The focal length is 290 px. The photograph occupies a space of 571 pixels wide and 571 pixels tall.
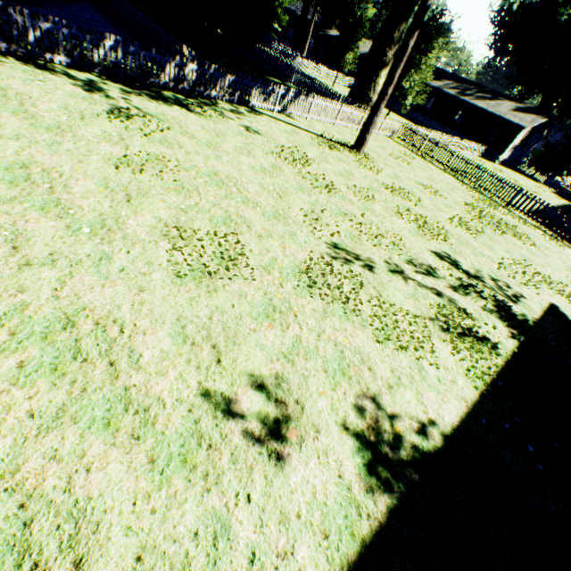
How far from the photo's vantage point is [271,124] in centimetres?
1373

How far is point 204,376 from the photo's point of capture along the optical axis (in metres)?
3.70

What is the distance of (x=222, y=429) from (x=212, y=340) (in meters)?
1.24

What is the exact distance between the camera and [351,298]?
5848 mm

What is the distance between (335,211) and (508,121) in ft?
131

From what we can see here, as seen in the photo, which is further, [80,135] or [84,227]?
[80,135]

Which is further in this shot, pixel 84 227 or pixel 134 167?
pixel 134 167

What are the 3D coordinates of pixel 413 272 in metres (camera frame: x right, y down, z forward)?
(3.46, -0.35, 7.72)

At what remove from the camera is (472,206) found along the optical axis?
50.7ft

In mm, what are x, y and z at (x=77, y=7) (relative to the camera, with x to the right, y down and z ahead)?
(-13237, -17659, 18141)

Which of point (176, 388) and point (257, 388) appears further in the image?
point (257, 388)

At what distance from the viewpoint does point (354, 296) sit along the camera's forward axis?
6.04 meters

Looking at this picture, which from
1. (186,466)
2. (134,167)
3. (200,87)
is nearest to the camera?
(186,466)

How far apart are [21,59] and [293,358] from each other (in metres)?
12.7

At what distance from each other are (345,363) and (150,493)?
3.06 metres

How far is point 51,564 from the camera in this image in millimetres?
2213

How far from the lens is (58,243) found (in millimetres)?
4434

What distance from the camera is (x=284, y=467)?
3.25m

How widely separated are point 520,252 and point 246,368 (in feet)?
45.9

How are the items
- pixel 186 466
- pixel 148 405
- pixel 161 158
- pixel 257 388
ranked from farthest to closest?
pixel 161 158 → pixel 257 388 → pixel 148 405 → pixel 186 466

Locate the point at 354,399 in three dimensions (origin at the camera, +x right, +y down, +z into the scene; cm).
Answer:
(102, 168, 421)

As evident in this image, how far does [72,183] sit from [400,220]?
9481 millimetres

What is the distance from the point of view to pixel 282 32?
64.6m
